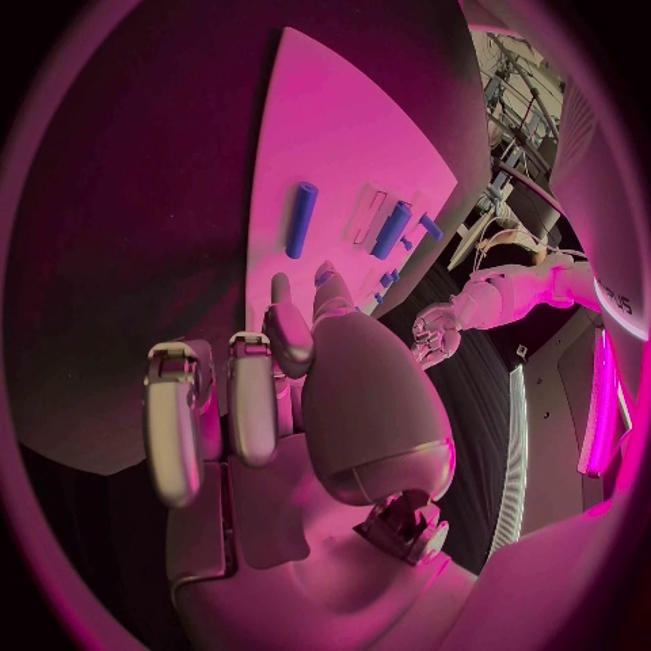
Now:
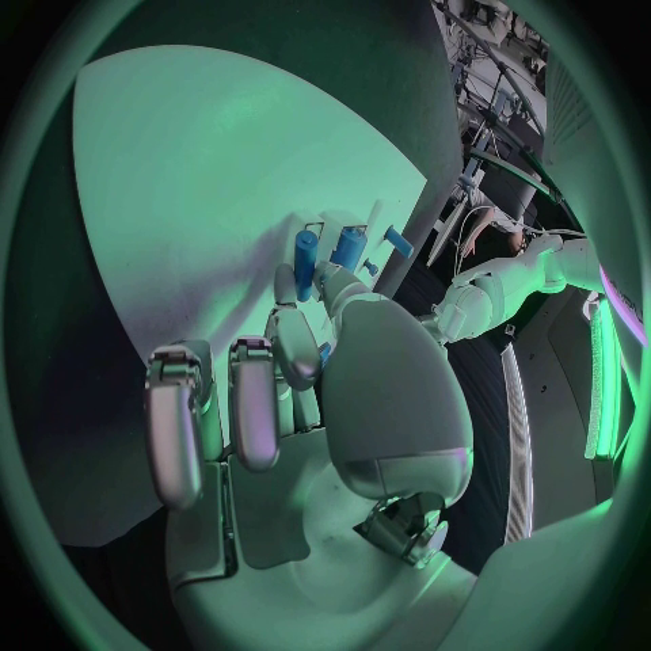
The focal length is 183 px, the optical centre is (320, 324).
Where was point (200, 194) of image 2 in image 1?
[327, 147]
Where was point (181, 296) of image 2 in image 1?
[292, 210]
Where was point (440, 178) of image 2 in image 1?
[468, 183]
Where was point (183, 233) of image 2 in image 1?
[311, 167]
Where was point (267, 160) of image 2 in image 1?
[364, 141]
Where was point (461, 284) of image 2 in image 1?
[477, 279]
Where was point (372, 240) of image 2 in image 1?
[412, 220]
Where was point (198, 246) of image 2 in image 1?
[315, 180]
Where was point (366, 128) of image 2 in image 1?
[420, 134]
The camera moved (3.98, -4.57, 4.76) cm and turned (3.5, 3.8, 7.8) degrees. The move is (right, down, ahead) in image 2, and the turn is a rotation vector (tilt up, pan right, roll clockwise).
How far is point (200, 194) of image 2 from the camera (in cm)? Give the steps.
Match in image 1: (327, 147)
Lens distortion: too large to triangulate
Depth ≈ 6.6 cm
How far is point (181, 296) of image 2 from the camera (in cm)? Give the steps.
Match in image 1: (292, 210)
Lens distortion: too large to triangulate
Depth ≈ 8.6 cm
